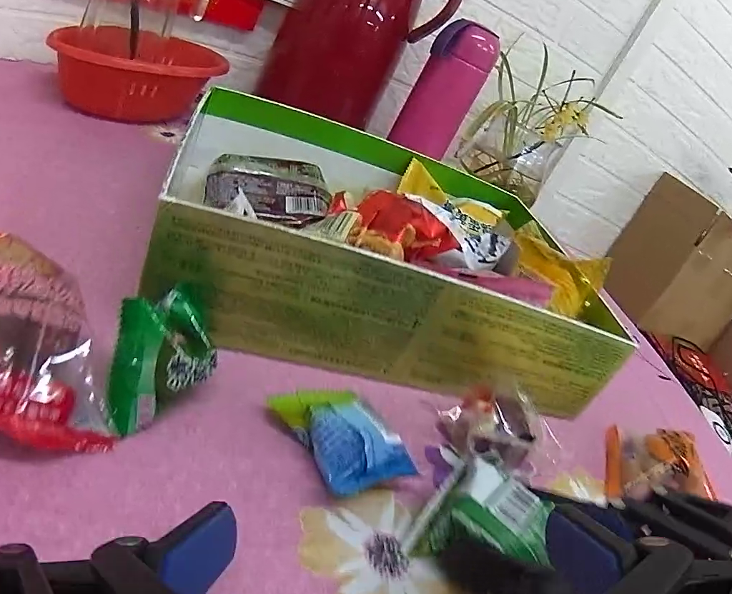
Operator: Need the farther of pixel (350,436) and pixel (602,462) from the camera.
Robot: Pixel (602,462)
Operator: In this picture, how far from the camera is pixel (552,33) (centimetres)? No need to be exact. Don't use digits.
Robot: Sixty-four centimetres
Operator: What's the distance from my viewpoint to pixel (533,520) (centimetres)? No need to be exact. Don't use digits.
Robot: Nineteen centimetres
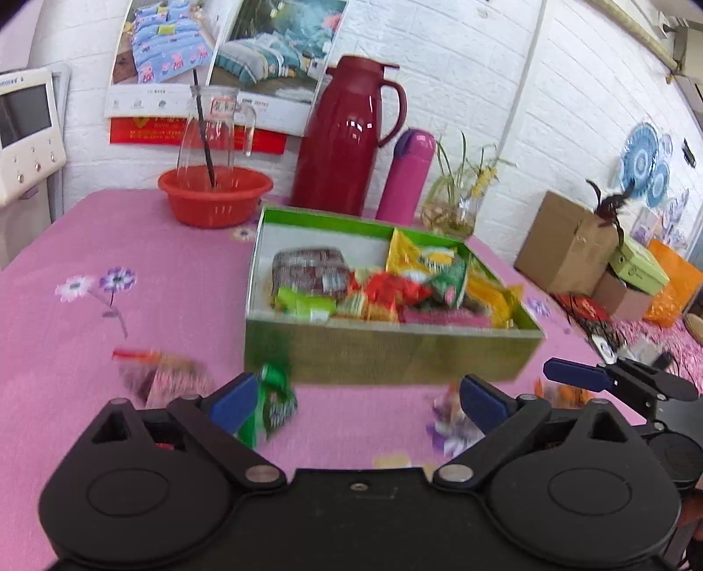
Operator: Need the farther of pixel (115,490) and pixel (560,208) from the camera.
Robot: Pixel (560,208)
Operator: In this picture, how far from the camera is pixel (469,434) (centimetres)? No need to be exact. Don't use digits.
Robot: Twenty-six centimetres
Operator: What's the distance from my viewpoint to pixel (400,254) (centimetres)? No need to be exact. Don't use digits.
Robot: Forty-one centimetres
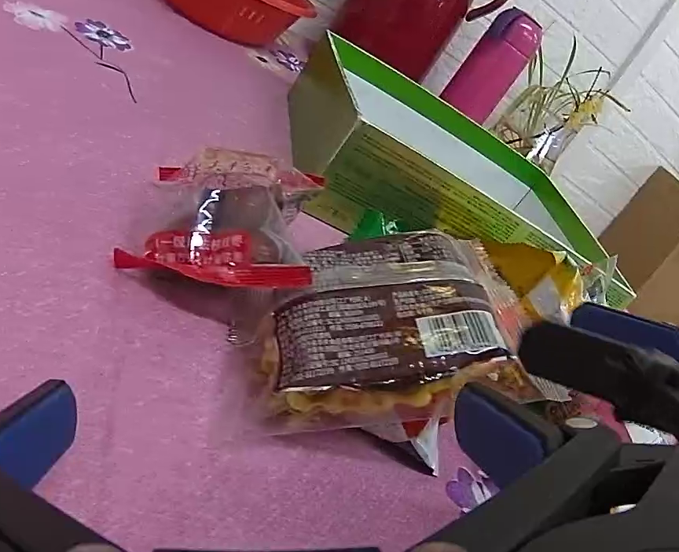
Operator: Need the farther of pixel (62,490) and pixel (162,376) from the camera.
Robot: Pixel (162,376)
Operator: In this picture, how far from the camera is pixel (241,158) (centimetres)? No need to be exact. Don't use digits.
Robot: Twenty-five centimetres
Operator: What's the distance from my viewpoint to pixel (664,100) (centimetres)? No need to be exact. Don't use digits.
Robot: Eighty-eight centimetres
